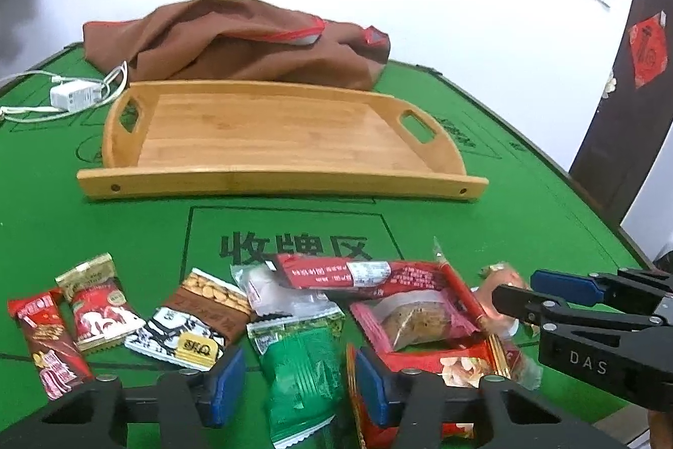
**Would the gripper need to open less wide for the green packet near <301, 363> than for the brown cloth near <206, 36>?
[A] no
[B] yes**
[B]

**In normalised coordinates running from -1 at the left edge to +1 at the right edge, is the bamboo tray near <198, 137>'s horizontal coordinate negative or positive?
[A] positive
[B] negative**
[B]

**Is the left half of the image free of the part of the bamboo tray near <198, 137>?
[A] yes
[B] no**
[B]

